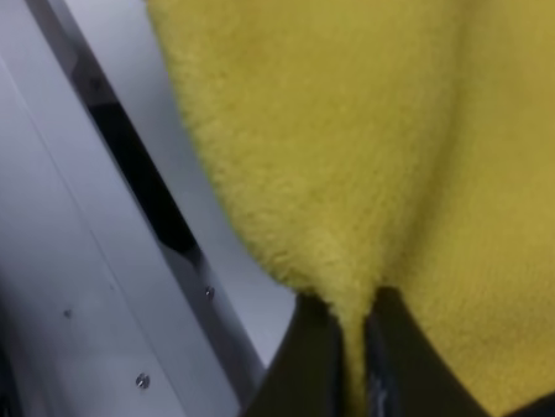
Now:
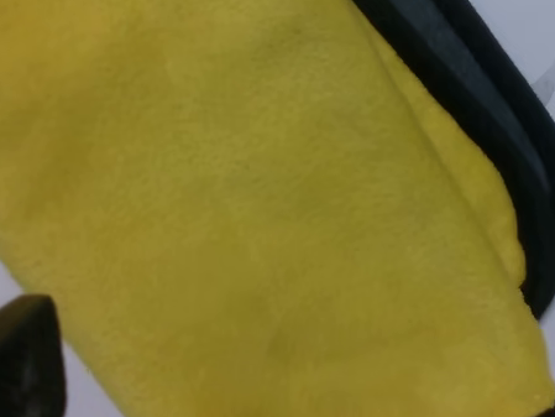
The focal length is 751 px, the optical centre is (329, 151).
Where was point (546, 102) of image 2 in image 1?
out of view
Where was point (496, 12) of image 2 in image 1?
out of view
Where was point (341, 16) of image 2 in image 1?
out of view
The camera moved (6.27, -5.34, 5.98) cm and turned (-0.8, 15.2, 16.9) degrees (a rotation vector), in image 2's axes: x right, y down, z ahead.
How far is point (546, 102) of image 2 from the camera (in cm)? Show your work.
Match in image 1: out of view, so can't triangulate
Depth ~ 25.2 cm
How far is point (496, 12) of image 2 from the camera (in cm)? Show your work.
Match in image 1: out of view, so can't triangulate
Depth ~ 24.9 cm
